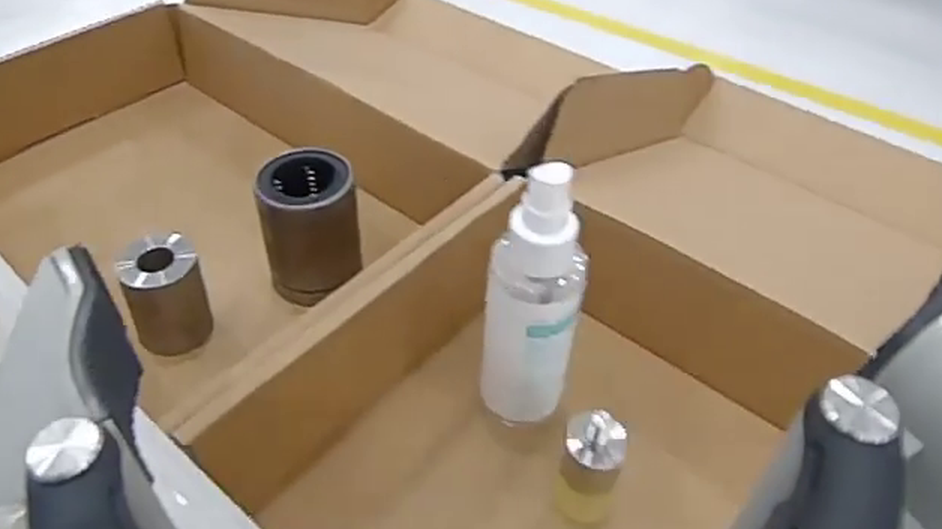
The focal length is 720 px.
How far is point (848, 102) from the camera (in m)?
1.855
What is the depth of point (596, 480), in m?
0.289
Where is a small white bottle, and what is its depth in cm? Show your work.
Position in the image: (536, 280)
Edges: (488, 288), (582, 297)
Size in the image = √((582 - 488)² + (297 - 288)²) = 94 px
Actual size ≈ 4.0 cm
Distance from the camera = focal length · actual size / size in the image = 720 · 4.0 / 94 = 30.6 cm
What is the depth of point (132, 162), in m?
0.488
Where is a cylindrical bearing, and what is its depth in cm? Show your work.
Position in the image: (309, 198)
Edges: (263, 235), (358, 217)
Size in the image = √((358 - 263)² + (235 - 217)²) = 97 px
Actual size ≈ 4.8 cm
Distance from the camera = focal length · actual size / size in the image = 720 · 4.8 / 97 = 35.6 cm
